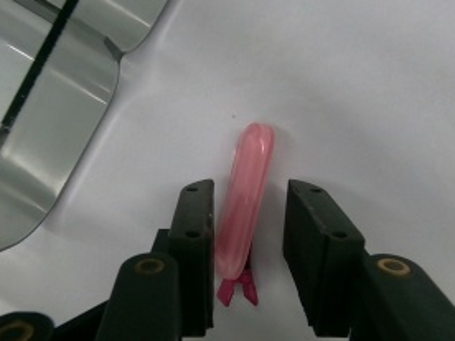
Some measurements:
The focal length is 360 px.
Based on the photo, the length of the small pink tube is estimated at 47 mm.
In camera coordinates, the small pink tube has a depth of 106 mm.
